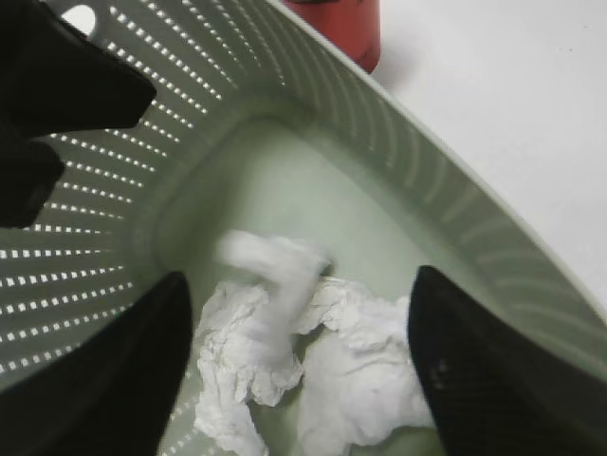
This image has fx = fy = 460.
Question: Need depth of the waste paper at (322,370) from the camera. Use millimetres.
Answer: ~238mm

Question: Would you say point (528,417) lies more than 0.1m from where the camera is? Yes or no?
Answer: No

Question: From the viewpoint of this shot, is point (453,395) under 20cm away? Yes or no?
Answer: Yes

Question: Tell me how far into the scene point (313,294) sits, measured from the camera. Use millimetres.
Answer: ~261mm

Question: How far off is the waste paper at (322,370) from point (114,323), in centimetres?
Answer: ~16.4cm

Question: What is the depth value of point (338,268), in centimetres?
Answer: ~26.9cm

